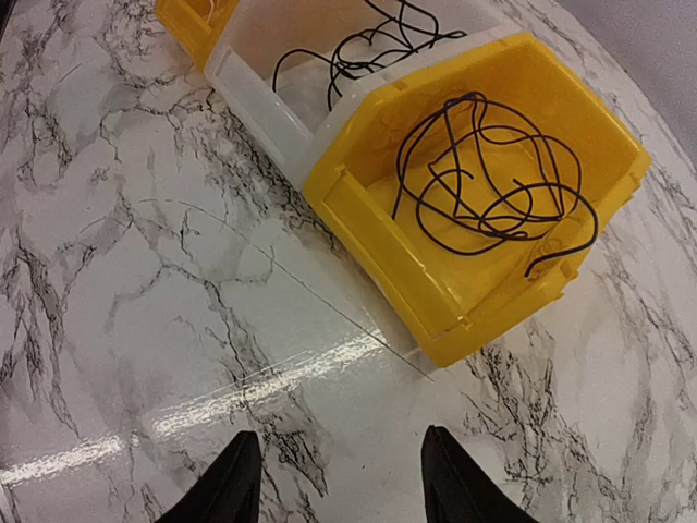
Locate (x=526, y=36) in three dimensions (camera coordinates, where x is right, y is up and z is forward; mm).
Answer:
(121, 144, 194)

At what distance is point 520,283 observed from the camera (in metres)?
0.161

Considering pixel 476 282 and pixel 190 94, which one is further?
pixel 190 94

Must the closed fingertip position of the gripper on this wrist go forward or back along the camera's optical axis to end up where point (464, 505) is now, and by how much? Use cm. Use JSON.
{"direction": "back", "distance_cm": 3.2}

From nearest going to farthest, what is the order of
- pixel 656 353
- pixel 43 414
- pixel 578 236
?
pixel 578 236
pixel 43 414
pixel 656 353

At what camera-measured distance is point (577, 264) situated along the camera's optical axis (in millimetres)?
142

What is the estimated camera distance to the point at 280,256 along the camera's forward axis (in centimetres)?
21.6

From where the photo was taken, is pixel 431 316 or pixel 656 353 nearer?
pixel 431 316

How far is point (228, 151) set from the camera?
9.37 inches

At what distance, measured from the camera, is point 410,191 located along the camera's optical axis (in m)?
0.232

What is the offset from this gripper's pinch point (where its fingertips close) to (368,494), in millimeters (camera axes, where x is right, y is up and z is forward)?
(14, -74, 80)

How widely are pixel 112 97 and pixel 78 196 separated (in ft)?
0.312

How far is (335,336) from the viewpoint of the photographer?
20.2cm

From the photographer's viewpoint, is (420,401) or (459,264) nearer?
(420,401)

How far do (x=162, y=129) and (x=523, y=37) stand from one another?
0.256 m

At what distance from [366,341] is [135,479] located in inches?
6.14

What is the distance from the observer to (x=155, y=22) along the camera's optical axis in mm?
289

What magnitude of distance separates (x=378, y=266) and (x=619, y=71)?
1.369 ft

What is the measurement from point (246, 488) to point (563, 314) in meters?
0.219

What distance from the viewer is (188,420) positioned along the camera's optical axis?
180mm

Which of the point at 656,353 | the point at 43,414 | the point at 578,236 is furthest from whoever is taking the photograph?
the point at 656,353

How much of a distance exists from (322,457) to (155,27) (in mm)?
384

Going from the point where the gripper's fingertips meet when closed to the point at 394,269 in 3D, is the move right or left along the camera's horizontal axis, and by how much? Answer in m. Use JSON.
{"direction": "right", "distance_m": 0.025}

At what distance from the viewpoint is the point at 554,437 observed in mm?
188

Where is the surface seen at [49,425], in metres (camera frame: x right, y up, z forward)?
(-0.178, -0.102, 0.167)

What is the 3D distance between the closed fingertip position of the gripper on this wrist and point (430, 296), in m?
0.093

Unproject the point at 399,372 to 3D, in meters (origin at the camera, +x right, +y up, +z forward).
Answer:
(0.033, -0.062, 0.198)
